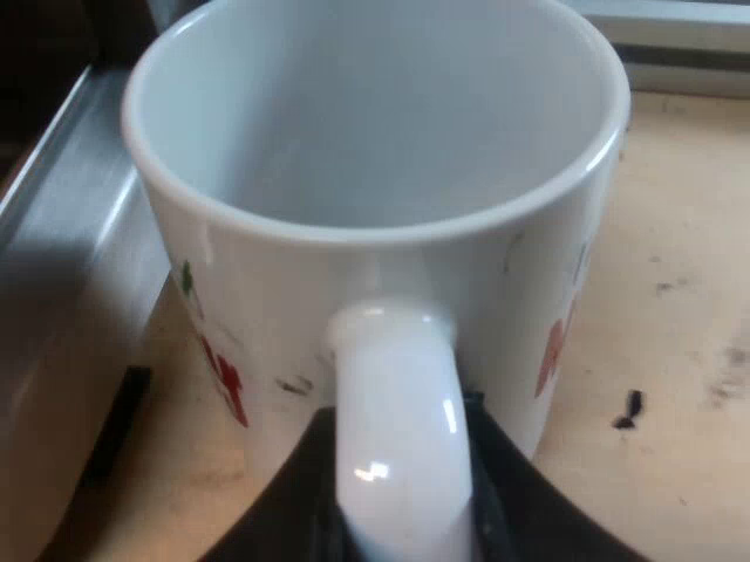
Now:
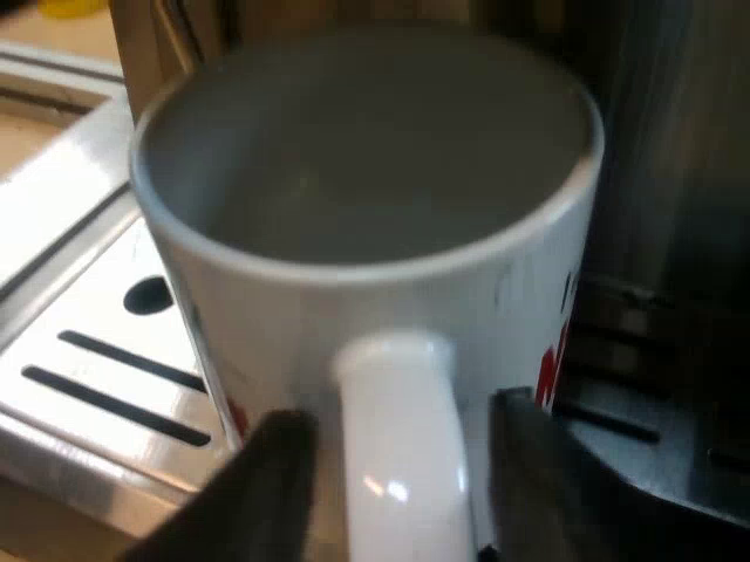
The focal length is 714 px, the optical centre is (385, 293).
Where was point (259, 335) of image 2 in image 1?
moved
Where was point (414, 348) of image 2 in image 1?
moved
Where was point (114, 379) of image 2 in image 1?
out of view
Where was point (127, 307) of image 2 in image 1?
out of view
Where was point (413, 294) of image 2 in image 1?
moved
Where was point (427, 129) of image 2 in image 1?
out of view
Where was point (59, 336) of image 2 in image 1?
out of view
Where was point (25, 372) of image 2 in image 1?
out of view
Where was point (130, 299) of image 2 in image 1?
out of view
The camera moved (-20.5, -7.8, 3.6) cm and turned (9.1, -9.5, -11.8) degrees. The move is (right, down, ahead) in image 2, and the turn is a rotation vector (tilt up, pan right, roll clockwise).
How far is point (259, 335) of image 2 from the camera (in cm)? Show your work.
Match in image 1: it moved, so can't triangulate
Depth by eye ≈ 10.7 cm
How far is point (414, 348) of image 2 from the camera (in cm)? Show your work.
Match in image 1: it moved, so can't triangulate
Depth by eye ≈ 9.7 cm
